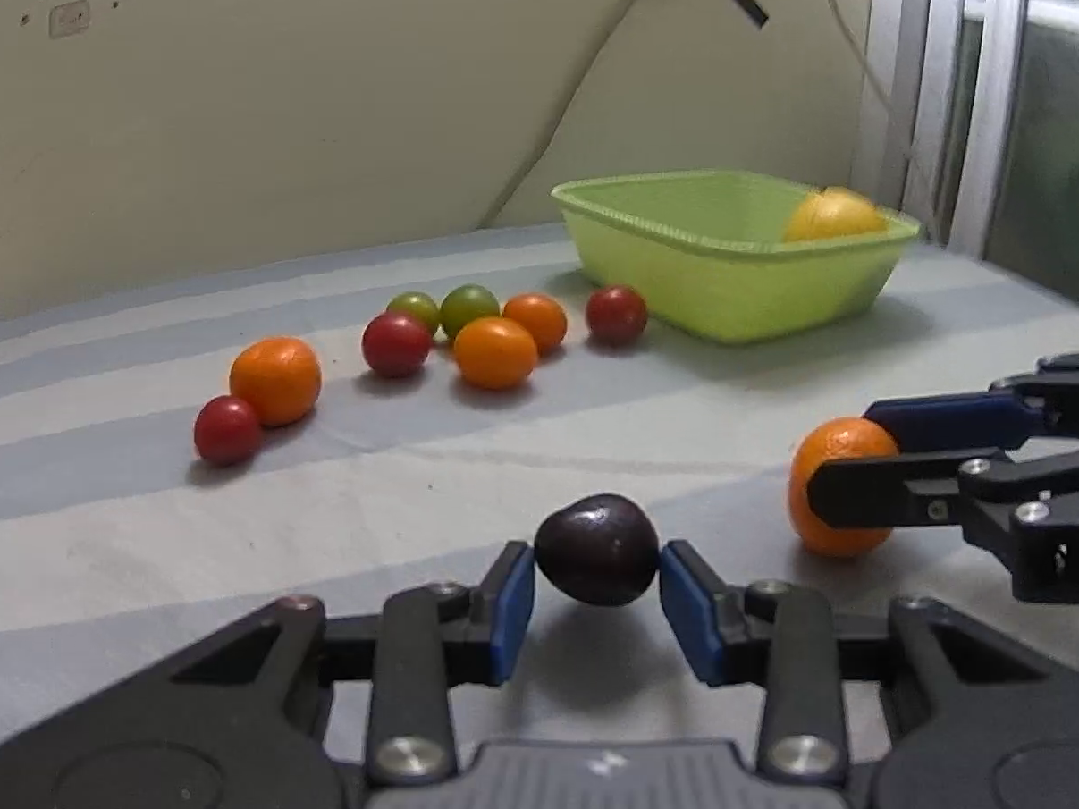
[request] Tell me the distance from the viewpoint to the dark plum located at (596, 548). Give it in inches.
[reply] approx. 5.7 inches
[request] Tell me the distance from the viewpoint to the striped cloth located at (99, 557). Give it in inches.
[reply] approx. 6.8 inches
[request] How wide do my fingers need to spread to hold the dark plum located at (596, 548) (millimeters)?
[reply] approx. 27 millimeters
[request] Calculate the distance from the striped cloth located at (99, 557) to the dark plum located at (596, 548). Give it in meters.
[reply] approx. 0.172 meters
